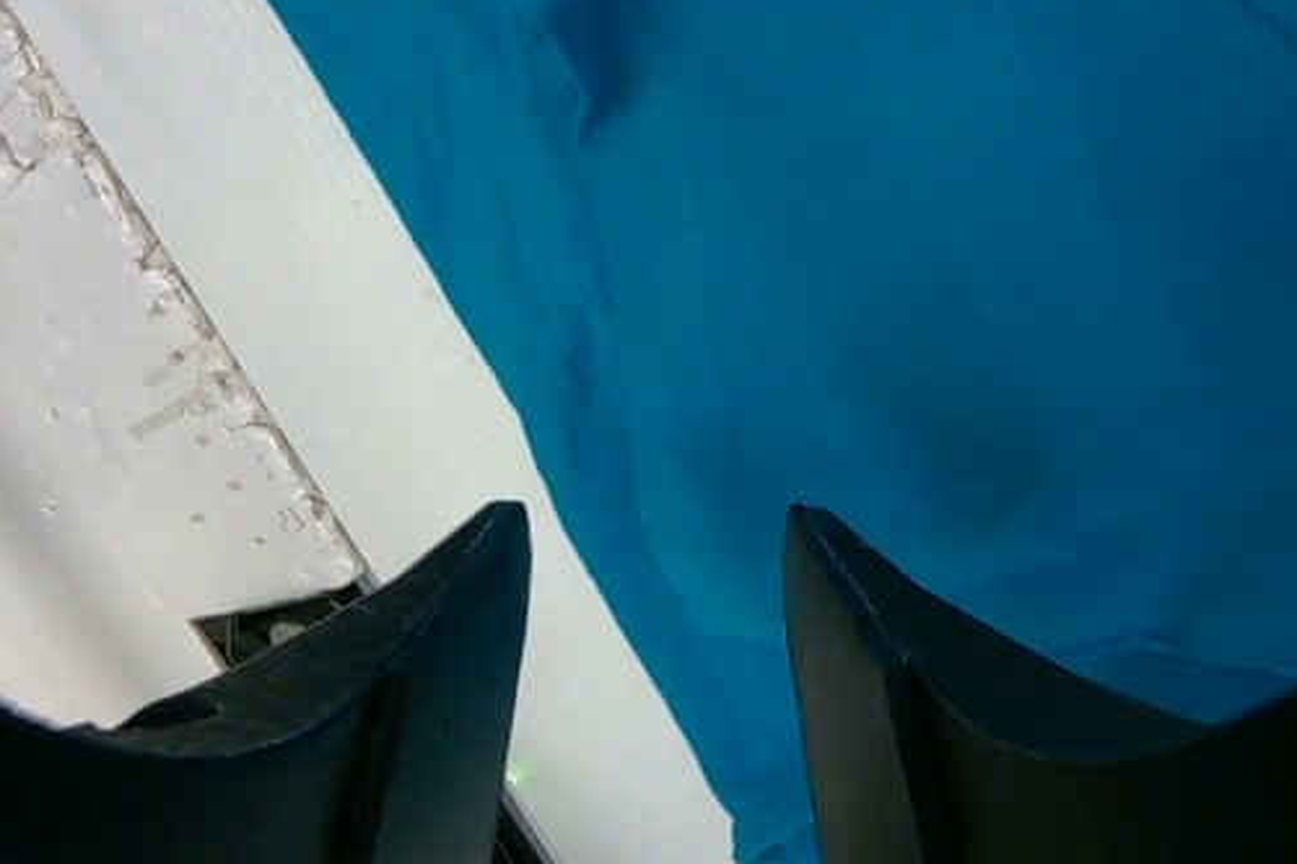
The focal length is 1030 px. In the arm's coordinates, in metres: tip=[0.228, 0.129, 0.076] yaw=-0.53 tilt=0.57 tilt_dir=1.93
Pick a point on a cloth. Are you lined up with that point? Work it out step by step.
Cloth: at (958, 154)
Spot straight below the gripper: (809, 340)
Error right in the picture ≈ 0.024 m
Error up in the picture ≈ 0.041 m
Picture right, in the arm's axes = (cos(yaw), sin(yaw)) = (cos(-0.53), sin(-0.53)) = (0.863, -0.506)
Picture up, in the arm's axes = (-sin(yaw), cos(yaw)) = (0.506, 0.863)
Move = error right × picture right + error up × picture up = 0.024 × (0.863, -0.506) + 0.041 × (0.506, 0.863) = (0.041, 0.023) m
Target = tip + move = (0.228, 0.129) + (0.041, 0.023) = (0.269, 0.152) m
Length of the move = √(0.041² + 0.023²) = 0.047 m
Lined up (within 0.02 m)? 0.047 ≥ 0.02, so no
